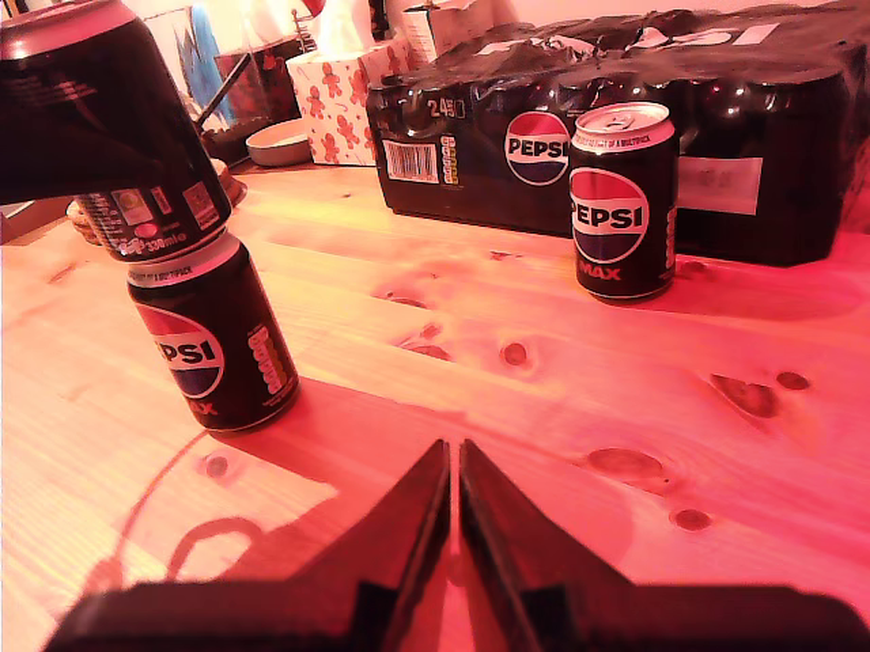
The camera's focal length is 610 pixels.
depth of the Pepsi can located at (623, 143)
A: 52.9 cm
B: 35.4 cm

B

depth of the black shrink-wrapped Pepsi multipack located at (763, 87)
A: 37.1 cm
B: 18.9 cm

A

Width of the Pepsi can located at (623, 143) greater than 2 cm?
A: No
B: Yes

B

Longest side of the Pepsi can located at (623, 143) — how long?
A: 8.0 cm
B: 12.2 cm

B

